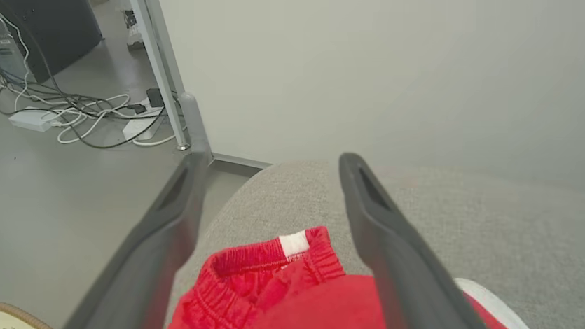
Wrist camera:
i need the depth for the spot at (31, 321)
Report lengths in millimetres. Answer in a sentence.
In this image, the depth of the spot at (31, 321) is roughly 464 mm.
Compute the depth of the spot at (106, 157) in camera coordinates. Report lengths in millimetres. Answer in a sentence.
Relative to the camera, the spot at (106, 157) sits at a depth of 1014 mm.
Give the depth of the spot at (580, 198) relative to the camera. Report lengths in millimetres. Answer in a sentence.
The spot at (580, 198) lies at roughly 286 mm from the camera.
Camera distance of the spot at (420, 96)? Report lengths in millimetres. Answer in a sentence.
The spot at (420, 96) is at a depth of 553 mm.
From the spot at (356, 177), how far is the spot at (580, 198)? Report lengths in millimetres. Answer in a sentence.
Measured in 3D, the distance from the spot at (356, 177) to the spot at (580, 198) is 295 mm.
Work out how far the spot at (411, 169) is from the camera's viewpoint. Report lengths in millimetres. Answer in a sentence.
The distance between the lens and the spot at (411, 169) is 344 mm.
